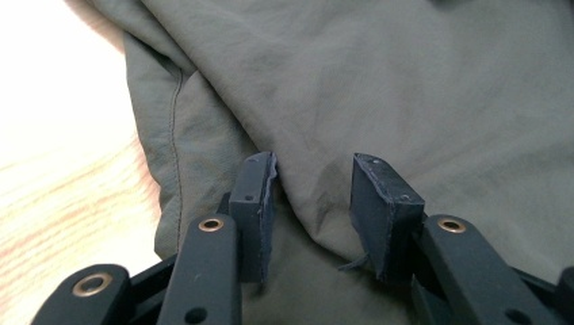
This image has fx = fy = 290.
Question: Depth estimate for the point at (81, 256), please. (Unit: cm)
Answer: 11.0

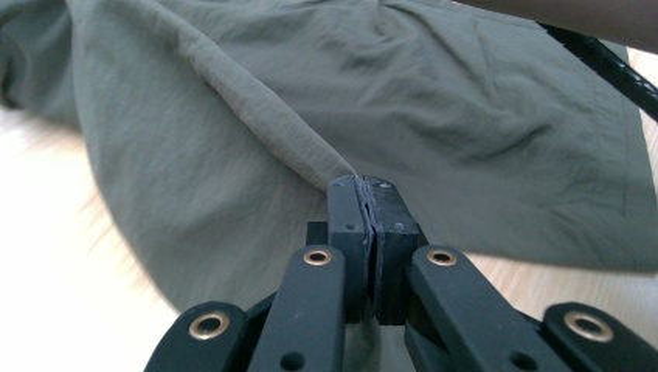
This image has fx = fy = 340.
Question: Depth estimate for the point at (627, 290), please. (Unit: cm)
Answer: 19.9

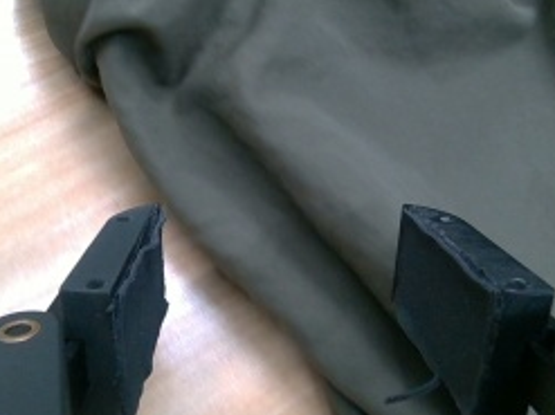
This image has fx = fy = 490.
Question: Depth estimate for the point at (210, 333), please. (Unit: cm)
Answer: 12.0

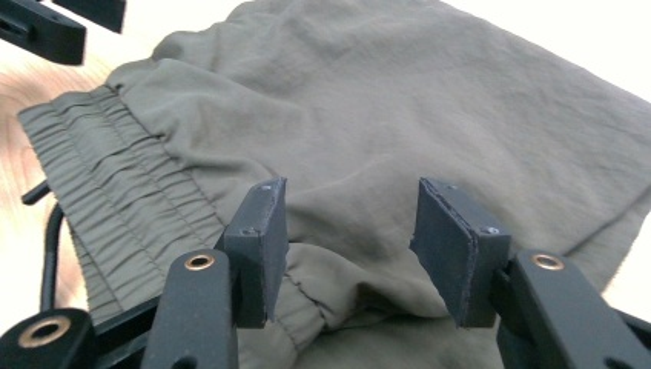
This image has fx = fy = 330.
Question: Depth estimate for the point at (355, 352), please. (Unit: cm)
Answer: 10.1

